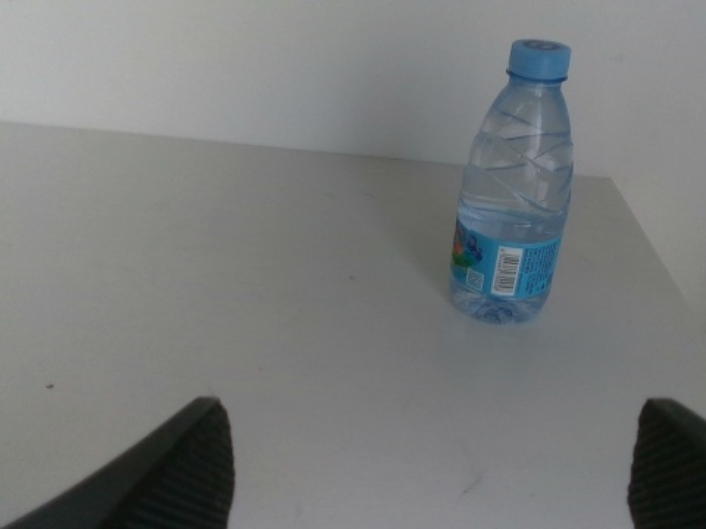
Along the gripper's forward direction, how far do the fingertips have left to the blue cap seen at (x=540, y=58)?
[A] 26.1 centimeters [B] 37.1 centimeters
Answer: [A] 26.1 centimeters
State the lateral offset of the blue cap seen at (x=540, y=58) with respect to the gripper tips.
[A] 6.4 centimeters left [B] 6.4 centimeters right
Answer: [B] 6.4 centimeters right
